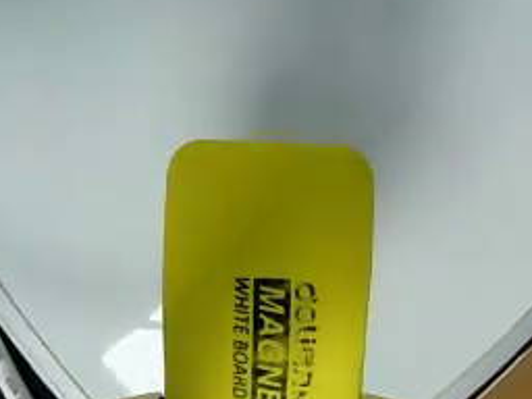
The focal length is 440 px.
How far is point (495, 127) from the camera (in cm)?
22.9
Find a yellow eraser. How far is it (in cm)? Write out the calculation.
Location: (271, 221)
Opposite edges: (164, 345), (361, 349)
Span in the image = sqrt((361 - 164)**2 + (349 - 345)**2) = 197 px
Actual span ~ 4.2 cm
Distance from the camera = focal length * actual span / span in the image = 440 * 4.2 / 197 = 9.4 cm
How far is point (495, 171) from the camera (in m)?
0.230
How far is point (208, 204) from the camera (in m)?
0.092
